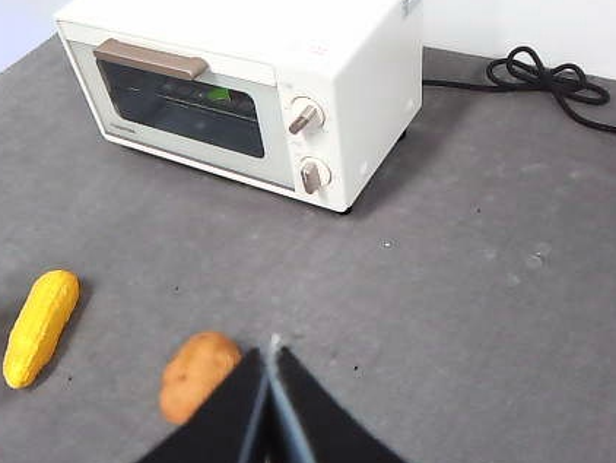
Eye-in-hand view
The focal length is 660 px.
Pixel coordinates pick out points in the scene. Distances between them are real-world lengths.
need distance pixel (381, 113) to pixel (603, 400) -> Approximately 0.351 m
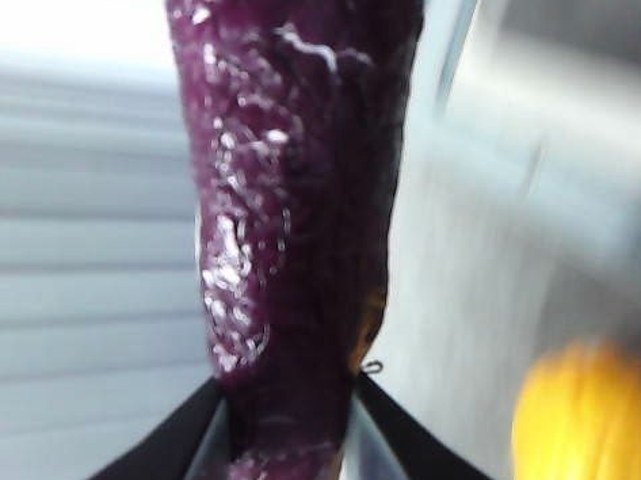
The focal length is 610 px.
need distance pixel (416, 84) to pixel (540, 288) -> Approximately 0.121 m
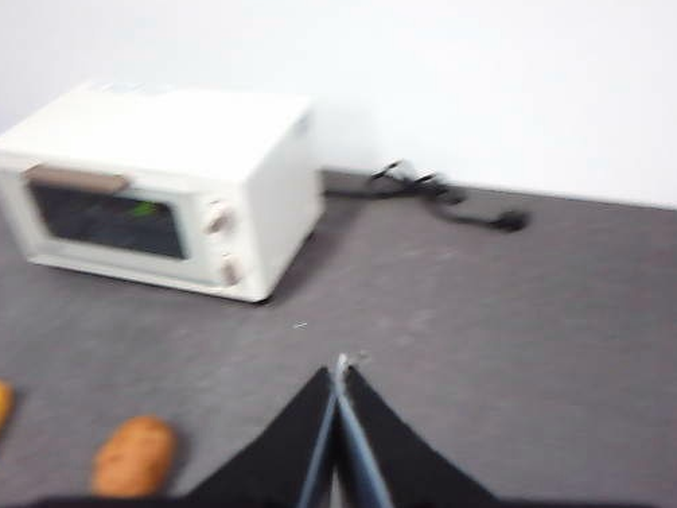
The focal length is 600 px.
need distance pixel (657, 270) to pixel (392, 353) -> Approximately 0.373 m
